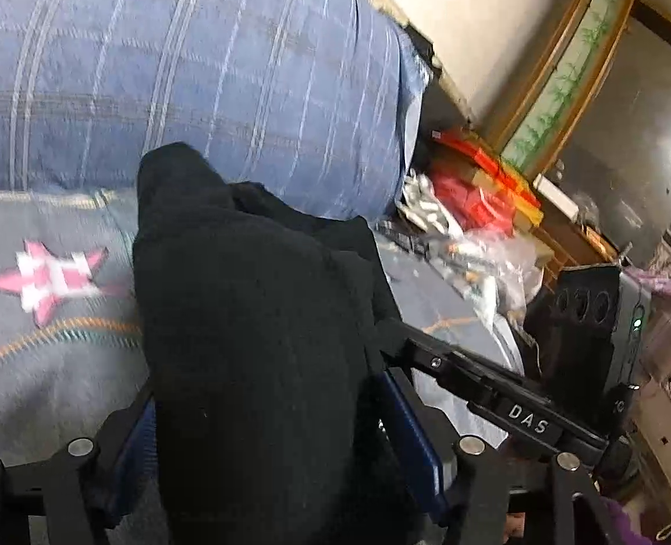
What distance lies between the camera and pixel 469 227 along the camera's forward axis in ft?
2.864

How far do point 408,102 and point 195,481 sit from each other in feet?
2.651

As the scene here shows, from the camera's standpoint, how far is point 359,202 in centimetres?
75.9

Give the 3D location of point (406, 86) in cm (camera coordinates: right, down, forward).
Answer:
(17.0, -40.6, 71.0)

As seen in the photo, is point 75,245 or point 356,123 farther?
point 356,123

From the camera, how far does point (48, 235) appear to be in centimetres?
21.5

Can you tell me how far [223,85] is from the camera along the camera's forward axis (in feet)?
1.279

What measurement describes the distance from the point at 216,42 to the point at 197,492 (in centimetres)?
45.1

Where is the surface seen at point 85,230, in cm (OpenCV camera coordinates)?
(-20.8, -3.8, 24.7)

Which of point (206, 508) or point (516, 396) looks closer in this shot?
point (206, 508)

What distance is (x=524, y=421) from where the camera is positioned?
0.132 metres

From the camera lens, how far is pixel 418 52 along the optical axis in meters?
0.818

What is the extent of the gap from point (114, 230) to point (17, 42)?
21.9 cm

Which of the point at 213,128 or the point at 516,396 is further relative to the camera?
the point at 213,128

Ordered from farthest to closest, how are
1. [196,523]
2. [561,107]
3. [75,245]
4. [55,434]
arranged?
1. [561,107]
2. [75,245]
3. [55,434]
4. [196,523]

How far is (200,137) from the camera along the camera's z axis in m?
0.398

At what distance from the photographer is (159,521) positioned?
0.378 ft

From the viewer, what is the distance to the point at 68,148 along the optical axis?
27.5cm

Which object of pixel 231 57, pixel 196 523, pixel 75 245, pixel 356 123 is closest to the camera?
pixel 196 523

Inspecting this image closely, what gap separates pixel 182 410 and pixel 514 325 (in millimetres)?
1019

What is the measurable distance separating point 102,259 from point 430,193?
809 millimetres

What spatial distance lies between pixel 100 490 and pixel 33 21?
0.380 metres

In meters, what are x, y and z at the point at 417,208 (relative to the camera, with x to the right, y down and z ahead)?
(0.206, -0.157, 0.865)
